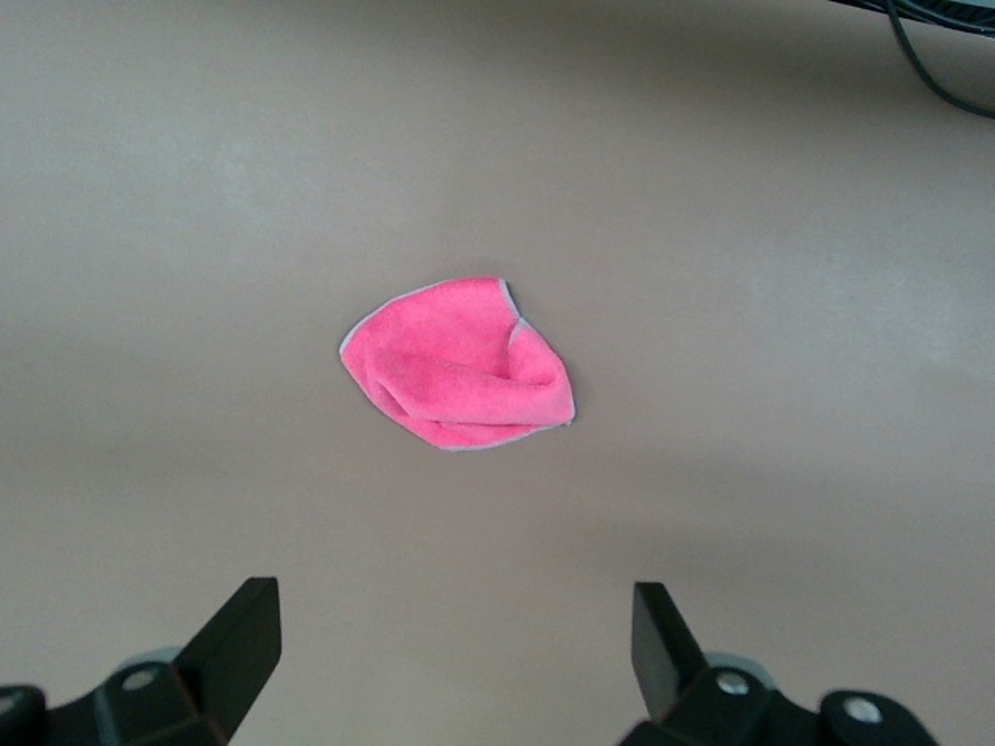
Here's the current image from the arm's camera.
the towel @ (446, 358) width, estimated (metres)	0.170
